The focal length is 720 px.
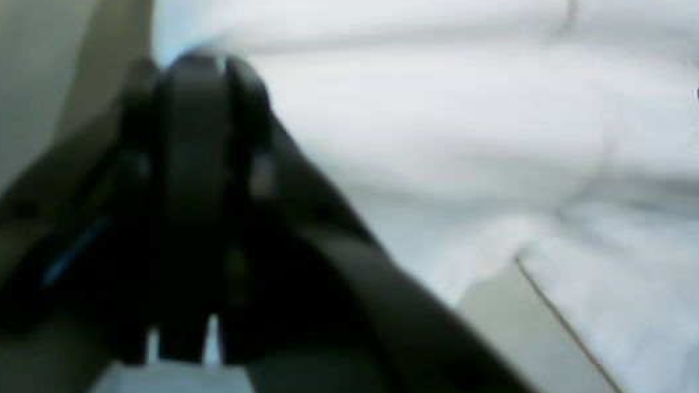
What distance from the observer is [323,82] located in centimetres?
15.6

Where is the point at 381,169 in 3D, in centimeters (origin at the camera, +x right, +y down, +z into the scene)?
(0.6, -0.7, 17.0)

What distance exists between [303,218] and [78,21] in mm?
77

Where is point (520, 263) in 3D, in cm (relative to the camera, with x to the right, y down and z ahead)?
(4.7, 1.8, 22.2)

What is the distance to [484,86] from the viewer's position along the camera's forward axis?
0.610 feet

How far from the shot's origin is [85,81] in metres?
0.137

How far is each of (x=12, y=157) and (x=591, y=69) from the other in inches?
6.25

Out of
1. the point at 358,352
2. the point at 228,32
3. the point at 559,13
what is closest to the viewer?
the point at 358,352

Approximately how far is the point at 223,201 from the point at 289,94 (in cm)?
6.0

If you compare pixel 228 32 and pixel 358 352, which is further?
pixel 228 32

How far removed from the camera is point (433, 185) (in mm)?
183

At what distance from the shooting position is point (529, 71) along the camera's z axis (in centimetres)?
19.7

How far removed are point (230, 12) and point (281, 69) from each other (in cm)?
1.7

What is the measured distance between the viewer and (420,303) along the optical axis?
0.077m

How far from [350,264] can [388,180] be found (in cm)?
9.4

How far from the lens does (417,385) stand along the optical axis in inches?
2.62

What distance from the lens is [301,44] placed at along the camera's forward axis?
0.151m

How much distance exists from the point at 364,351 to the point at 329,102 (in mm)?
92

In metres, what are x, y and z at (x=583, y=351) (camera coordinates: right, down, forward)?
(0.070, 0.047, 0.250)

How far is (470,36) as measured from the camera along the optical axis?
0.183 meters

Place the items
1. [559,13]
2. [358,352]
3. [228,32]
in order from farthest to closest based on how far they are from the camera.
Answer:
[559,13]
[228,32]
[358,352]

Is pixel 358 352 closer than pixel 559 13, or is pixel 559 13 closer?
pixel 358 352
